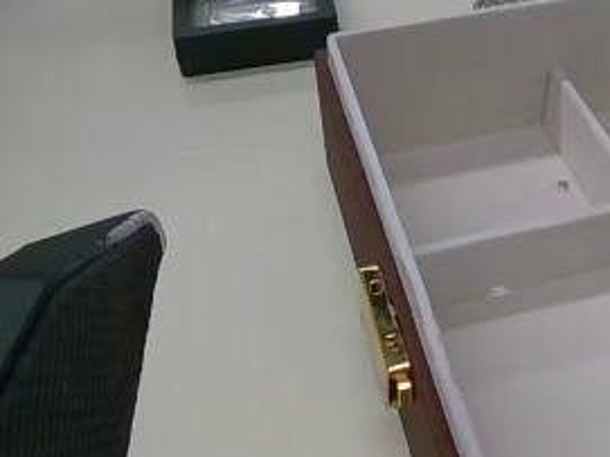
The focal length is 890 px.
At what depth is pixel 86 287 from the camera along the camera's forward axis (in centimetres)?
8.0

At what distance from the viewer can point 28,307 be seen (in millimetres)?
73

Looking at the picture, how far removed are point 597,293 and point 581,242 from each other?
0.017 m

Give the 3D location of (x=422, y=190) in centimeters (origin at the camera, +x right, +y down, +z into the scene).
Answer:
(4.0, -1.3, 29.8)

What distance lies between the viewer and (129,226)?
3.66 inches

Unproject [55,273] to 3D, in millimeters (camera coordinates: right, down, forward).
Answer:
(-21, 4, 78)

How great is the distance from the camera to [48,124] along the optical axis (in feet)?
1.173

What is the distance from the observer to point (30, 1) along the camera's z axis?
421 mm

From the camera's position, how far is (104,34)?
0.396 meters

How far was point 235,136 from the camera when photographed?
34.1cm

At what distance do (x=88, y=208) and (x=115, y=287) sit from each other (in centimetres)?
24.1

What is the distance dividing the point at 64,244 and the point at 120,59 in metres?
0.311

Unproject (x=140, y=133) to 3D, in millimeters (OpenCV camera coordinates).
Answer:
(-63, -37, 347)

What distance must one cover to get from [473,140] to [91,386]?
0.240 m

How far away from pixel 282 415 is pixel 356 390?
0.022 m

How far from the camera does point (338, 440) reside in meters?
0.244

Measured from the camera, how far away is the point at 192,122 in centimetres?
34.9

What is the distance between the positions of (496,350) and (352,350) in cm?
4.3
